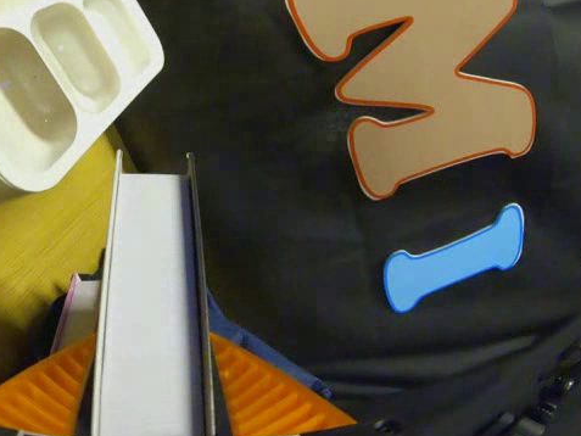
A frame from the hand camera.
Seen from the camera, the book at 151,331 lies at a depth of 11.6 centimetres.
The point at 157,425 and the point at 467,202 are 60.8 centimetres apart.
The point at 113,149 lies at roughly 52.2 centimetres from the camera.
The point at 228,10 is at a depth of 39.5 centimetres.
